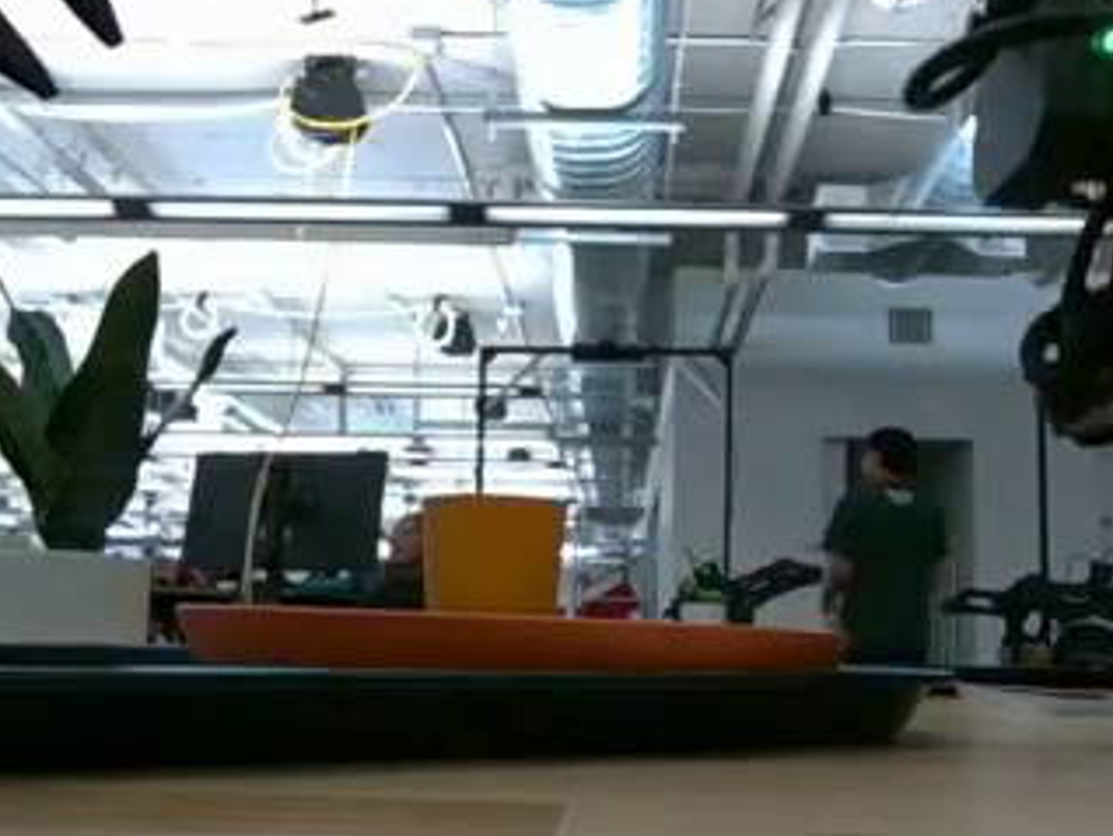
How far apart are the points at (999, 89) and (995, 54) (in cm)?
1.8
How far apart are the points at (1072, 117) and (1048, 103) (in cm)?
0.9
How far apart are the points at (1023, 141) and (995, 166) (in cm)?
2.0
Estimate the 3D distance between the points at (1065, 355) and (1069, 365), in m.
0.004
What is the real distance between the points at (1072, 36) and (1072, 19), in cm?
0.6
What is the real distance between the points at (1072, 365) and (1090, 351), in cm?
0.7
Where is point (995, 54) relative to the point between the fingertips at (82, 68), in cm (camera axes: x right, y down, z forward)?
37.1, 6.1, -16.6
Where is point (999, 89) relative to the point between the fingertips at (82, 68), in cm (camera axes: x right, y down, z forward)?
36.9, 7.6, -17.6
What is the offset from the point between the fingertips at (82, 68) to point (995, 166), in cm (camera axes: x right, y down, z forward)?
36.7, 10.1, -17.6
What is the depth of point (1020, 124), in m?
0.341
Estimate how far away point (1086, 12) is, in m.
0.326
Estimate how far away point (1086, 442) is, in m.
0.412
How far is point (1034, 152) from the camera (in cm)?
33.8
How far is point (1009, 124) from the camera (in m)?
0.349
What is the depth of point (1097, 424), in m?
0.400
